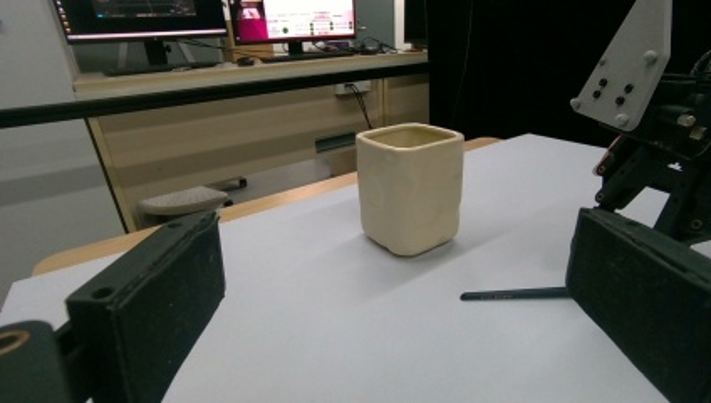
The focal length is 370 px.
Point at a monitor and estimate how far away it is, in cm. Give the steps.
Location: (270, 20)
Opposite edges: (232, 26), (354, 26)
Apparent size = 354 - 232 = 122 px
Real size ≈ 59.2 cm
Distance from the camera = focal length · real size / apparent size = 370 · 59.2 / 122 = 179.5 cm
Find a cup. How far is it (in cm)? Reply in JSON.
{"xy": [408, 153], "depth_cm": 29.6}
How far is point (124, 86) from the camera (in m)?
1.168
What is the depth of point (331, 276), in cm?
32.7
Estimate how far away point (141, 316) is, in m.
0.061
